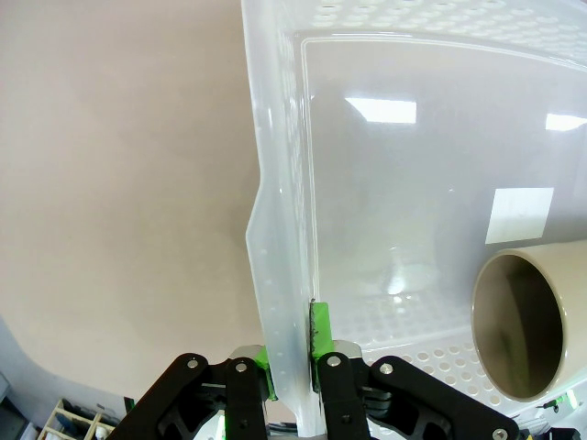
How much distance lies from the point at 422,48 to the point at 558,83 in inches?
3.75

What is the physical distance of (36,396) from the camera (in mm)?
2302

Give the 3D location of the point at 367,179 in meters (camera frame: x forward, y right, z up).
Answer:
(0.178, 0.041, 0.025)

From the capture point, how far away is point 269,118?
84 mm

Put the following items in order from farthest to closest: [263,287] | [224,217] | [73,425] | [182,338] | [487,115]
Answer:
[73,425], [182,338], [224,217], [487,115], [263,287]

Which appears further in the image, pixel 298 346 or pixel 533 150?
pixel 533 150

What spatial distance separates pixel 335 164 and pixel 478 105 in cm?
8.8

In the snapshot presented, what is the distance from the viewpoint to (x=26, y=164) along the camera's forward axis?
0.19 m

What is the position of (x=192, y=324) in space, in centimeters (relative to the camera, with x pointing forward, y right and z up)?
(24.9, -8.1, -8.0)

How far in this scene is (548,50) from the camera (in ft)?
0.43

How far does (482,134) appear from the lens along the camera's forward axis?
161 mm

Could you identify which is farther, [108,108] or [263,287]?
[108,108]

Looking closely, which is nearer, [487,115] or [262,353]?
[262,353]

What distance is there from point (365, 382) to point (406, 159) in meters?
0.12

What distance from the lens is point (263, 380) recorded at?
106 mm

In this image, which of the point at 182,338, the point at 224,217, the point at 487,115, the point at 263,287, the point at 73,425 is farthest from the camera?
the point at 73,425

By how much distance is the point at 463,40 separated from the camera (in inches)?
5.45

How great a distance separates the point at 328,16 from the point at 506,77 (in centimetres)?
10.4

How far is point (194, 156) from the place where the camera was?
0.18m

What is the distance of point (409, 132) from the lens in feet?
0.54

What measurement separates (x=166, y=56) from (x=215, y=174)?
0.07m

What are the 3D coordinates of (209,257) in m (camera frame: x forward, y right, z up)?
(0.216, -0.056, -0.022)

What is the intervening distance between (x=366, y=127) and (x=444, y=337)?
0.555ft
